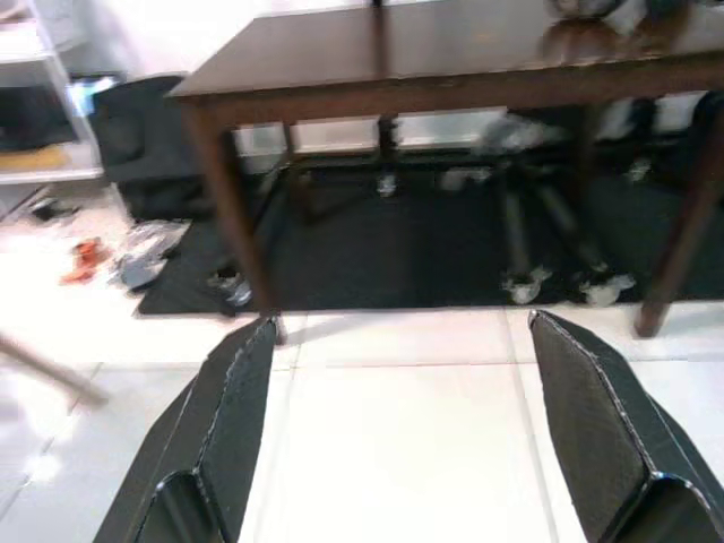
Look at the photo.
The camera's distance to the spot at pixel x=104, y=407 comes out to 41.9 inches.
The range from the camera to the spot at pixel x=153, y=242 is 60.7 inches.
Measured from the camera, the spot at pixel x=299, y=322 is 46.8 inches away.
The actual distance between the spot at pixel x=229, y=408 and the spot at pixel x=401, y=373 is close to 38.2 inches.
